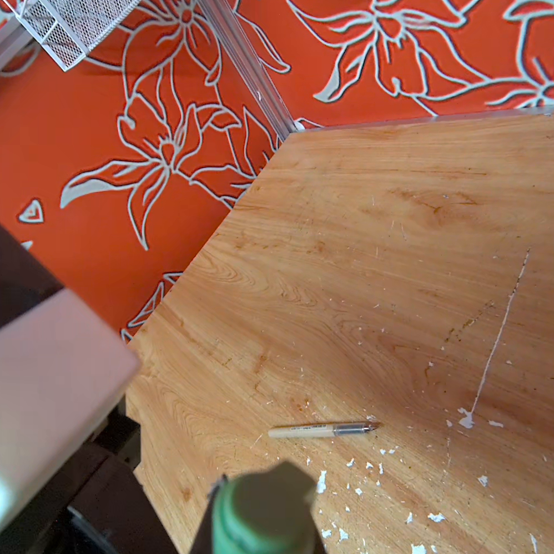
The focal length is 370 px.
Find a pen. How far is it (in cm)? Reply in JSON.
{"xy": [326, 428], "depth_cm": 37.8}
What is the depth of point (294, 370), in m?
0.451
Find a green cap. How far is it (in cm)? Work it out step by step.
Location: (281, 495)
Edges: (213, 547), (313, 547)
Size in the image = 313 - 213 = 100 px
Physical size ≈ 1.5 cm
Distance from the camera = focal length · physical size / size in the image = 370 · 1.5 / 100 = 5.5 cm
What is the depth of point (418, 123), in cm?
59.7
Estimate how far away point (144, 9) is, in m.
0.647
